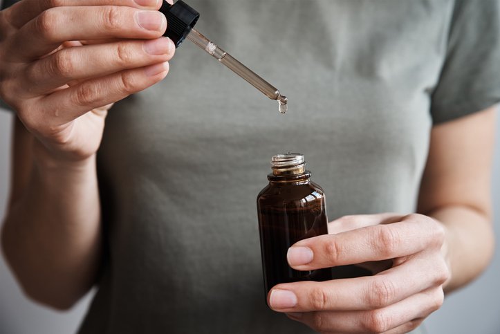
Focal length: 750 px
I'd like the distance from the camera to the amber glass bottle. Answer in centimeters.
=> Close to 40.8 centimeters.
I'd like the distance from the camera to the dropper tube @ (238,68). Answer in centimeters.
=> Close to 42.0 centimeters.
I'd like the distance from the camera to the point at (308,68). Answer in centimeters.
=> Close to 52.1 centimeters.
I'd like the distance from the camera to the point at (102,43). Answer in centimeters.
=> Close to 38.6 centimeters.
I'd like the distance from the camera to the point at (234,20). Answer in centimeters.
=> Close to 52.0 centimeters.
